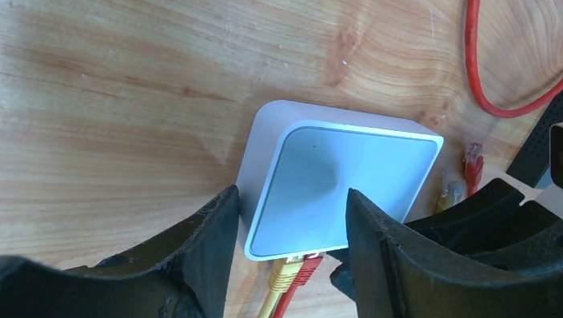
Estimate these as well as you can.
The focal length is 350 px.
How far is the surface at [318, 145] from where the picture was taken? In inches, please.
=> 5.5 in
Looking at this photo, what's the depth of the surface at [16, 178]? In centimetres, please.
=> 11.4 cm
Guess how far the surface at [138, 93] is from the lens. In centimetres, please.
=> 11.8 cm
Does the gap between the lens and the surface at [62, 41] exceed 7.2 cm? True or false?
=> true
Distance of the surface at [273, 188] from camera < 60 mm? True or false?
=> false
